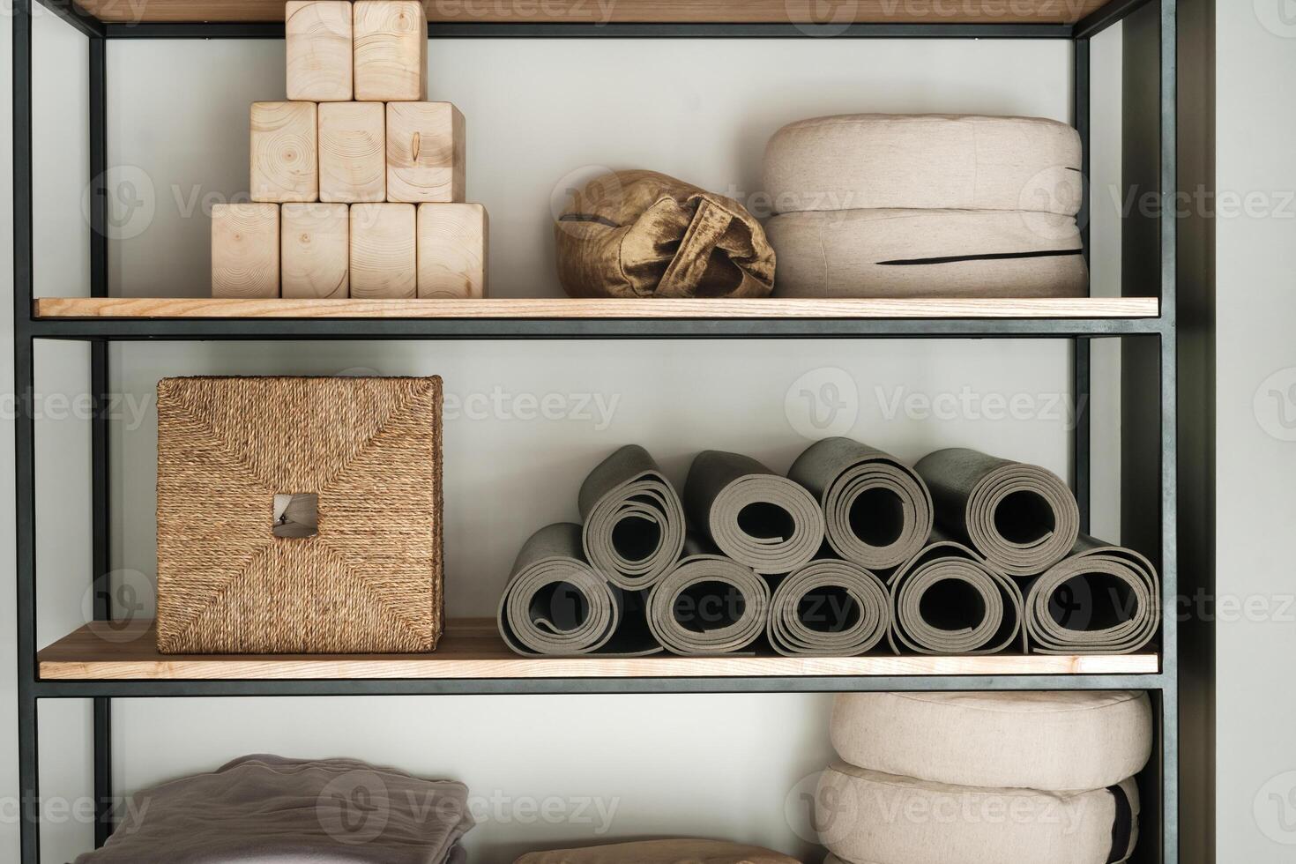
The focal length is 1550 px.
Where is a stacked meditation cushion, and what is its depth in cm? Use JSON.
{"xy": [926, 207], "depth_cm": 176.4}
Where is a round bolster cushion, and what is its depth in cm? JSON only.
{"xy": [998, 737], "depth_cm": 179.6}
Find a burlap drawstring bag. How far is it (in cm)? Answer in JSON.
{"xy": [659, 242], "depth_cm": 173.1}
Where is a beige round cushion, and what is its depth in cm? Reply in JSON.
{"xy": [926, 163], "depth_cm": 175.7}
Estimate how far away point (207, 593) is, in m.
1.712
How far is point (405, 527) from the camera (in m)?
1.723
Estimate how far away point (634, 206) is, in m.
1.748
